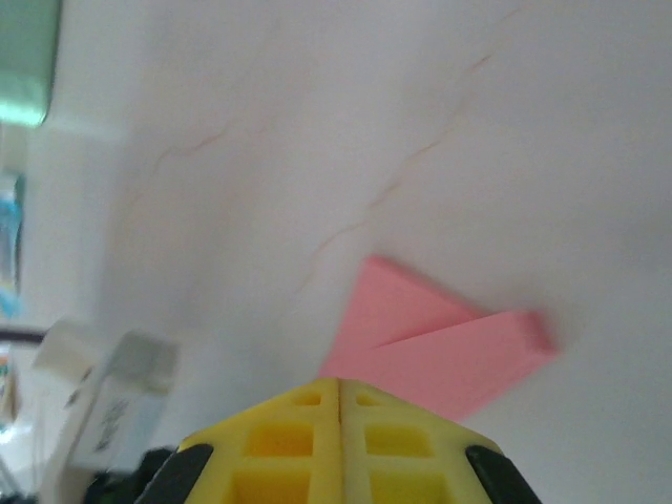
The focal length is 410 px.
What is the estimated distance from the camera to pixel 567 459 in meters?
0.14

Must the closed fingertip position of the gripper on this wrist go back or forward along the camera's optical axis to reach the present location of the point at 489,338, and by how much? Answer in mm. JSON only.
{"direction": "forward", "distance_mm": 59}

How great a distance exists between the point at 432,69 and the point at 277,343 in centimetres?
15.3

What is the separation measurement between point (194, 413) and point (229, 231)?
0.413ft

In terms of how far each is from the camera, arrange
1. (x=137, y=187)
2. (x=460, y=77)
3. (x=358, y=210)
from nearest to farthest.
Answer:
(x=460, y=77) → (x=358, y=210) → (x=137, y=187)

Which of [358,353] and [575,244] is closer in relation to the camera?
[575,244]

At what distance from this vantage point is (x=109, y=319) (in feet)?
1.14

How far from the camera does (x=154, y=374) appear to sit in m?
0.16

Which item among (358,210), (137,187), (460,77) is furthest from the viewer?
(137,187)

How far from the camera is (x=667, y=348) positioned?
4.78 inches

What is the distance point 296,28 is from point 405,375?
0.18 metres

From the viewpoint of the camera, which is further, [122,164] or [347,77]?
[122,164]

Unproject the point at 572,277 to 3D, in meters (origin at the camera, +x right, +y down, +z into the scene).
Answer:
(0.079, 0.009, 0.136)

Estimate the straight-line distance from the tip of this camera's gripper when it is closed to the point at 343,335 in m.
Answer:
0.10

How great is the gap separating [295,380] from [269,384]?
21mm

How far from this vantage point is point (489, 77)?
0.15 m

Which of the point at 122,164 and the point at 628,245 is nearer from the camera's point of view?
the point at 628,245

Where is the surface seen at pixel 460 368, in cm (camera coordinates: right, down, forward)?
(4.9, 4.5, 16.0)

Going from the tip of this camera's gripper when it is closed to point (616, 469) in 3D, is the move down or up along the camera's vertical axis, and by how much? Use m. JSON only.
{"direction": "down", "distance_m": 0.035}

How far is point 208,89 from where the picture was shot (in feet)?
0.85

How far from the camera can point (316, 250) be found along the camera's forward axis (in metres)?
0.20

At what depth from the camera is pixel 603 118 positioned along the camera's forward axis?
0.13 meters

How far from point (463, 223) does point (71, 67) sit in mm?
414

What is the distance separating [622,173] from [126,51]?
1.144 feet

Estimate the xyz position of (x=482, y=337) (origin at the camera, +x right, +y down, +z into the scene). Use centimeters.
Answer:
(5.6, 3.2, 15.5)

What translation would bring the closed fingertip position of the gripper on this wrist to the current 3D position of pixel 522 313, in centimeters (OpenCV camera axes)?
(6.6, -1.2, 5.2)

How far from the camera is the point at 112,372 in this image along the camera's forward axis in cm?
15.0
